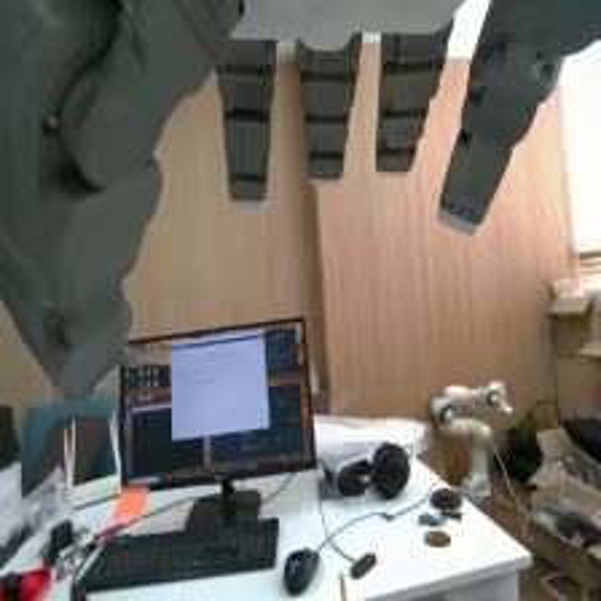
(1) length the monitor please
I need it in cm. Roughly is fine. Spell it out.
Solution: fifty-two centimetres
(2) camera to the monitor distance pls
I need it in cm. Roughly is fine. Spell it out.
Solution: one hundred two centimetres
